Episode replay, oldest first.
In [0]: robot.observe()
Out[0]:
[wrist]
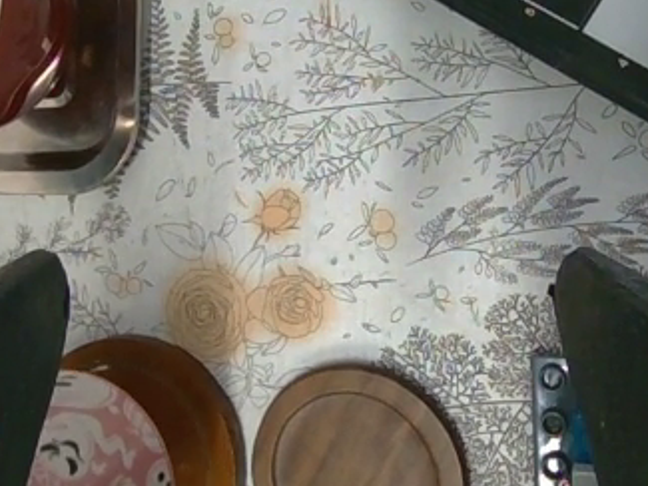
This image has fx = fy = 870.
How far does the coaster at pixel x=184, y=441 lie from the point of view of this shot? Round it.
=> 0.37 metres
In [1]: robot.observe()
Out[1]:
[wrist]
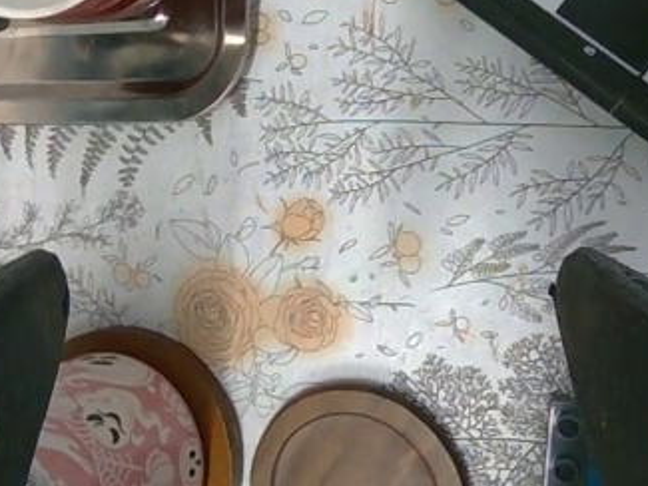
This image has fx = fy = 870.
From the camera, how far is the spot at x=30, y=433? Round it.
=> 0.13 metres
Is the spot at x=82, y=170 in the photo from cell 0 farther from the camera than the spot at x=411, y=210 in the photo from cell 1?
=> Yes
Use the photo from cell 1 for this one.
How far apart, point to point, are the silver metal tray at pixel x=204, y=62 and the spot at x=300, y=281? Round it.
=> 0.10 metres
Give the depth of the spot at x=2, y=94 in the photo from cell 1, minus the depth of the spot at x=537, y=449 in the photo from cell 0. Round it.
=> 0.07 metres
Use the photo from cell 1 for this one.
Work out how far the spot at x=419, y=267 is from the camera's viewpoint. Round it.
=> 0.34 metres
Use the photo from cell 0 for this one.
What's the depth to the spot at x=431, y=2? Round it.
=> 0.34 metres
